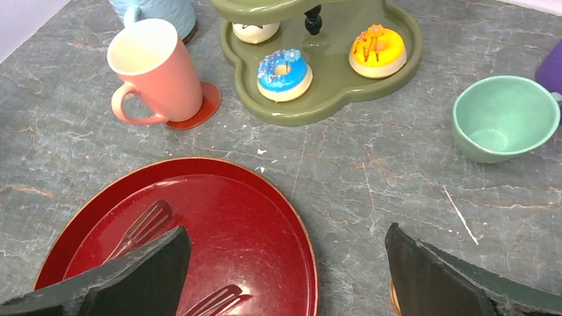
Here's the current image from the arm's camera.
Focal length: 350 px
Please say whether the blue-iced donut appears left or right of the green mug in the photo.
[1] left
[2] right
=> 1
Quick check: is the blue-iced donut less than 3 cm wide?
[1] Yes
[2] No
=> 2
